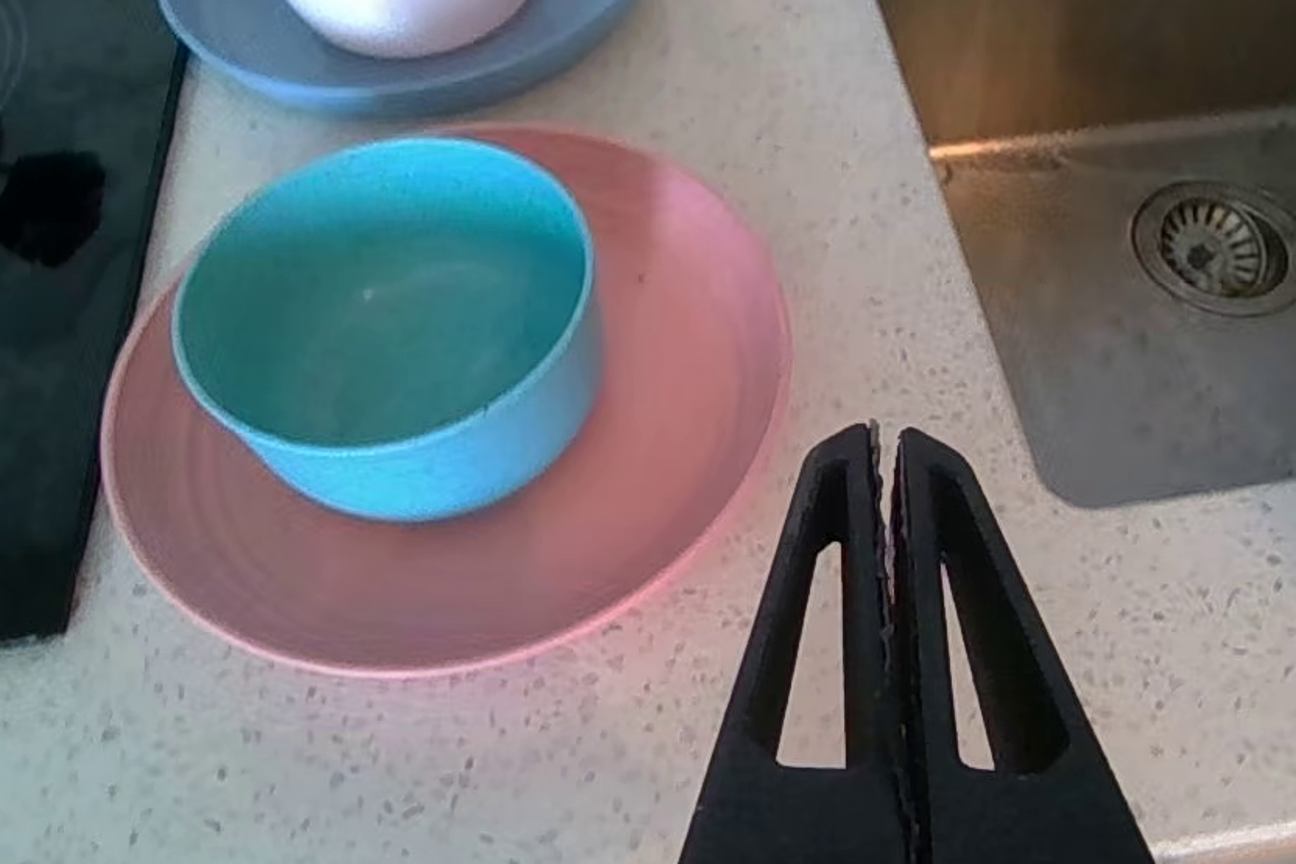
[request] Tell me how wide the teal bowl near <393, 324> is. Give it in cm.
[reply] 11.5 cm
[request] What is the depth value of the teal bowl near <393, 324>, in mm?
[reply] 329 mm
